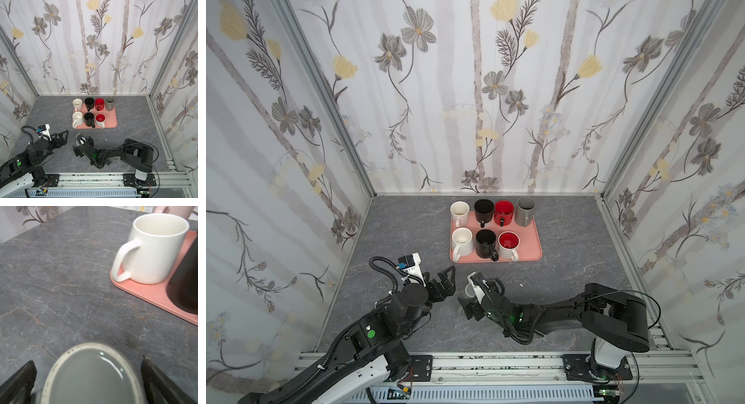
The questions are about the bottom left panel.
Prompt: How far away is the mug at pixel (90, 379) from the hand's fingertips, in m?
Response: 0.026 m

